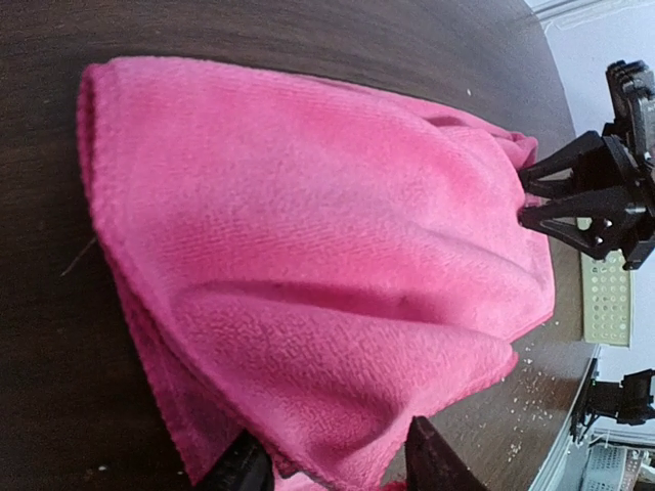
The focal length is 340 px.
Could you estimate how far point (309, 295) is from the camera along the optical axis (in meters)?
0.10

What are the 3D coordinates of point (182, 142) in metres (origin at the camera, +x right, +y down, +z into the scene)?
(-0.039, -0.029, 0.079)

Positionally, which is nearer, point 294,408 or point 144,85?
point 144,85

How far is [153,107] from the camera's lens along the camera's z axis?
0.07 metres

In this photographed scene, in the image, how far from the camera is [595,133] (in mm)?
193

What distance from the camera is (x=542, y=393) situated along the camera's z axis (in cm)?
30.0

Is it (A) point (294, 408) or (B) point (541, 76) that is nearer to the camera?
(A) point (294, 408)

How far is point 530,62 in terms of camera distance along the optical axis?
1.222 ft

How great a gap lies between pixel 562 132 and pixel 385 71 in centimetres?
44.7

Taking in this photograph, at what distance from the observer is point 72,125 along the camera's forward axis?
7.1 centimetres

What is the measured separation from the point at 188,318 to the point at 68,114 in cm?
6.8

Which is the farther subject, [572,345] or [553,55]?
[553,55]

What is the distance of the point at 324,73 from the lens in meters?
0.13

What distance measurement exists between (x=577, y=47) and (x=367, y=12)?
26.95 inches

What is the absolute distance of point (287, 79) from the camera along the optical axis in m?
0.10

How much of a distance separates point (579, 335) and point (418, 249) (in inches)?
18.62

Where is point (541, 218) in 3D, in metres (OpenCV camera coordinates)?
(0.141, -0.026, 0.206)

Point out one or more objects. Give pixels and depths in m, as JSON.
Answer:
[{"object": "pink towel", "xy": [307, 257], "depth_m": 0.102}]
